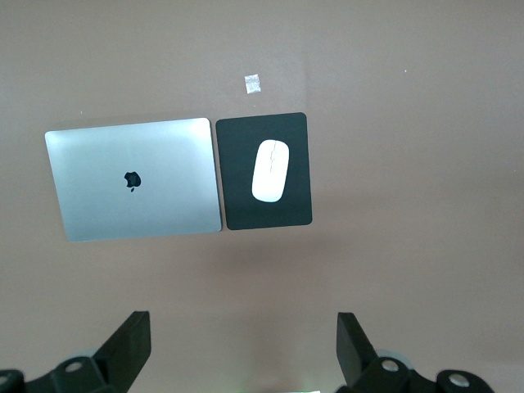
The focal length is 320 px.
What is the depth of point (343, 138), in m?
0.570
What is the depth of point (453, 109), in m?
0.554
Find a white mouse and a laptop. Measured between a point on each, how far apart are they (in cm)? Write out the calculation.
White mouse: pixel (270, 172), depth ≈ 58.4 cm
Laptop: pixel (132, 180), depth ≈ 59.0 cm
Offset in the image plane ≈ 25.8 cm
Depth offset = 59.0 - 58.4 = 0.6 cm
Total distance = √(offset in the image plane² + depth offset²) = √(25.8² + 0.6²) = 25.8 cm
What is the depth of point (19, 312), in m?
0.660
